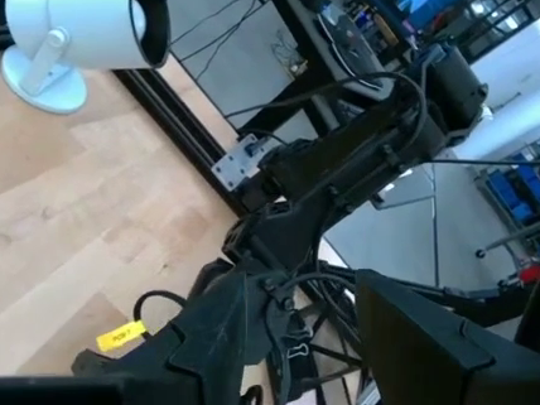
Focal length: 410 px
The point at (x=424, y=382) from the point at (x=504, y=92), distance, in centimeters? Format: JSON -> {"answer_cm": 572.4}
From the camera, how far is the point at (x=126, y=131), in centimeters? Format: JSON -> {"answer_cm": 59.1}
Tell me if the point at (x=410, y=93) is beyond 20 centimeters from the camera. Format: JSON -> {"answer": true}
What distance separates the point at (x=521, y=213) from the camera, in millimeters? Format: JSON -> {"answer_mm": 5306}
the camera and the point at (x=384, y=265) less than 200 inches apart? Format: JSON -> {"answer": true}
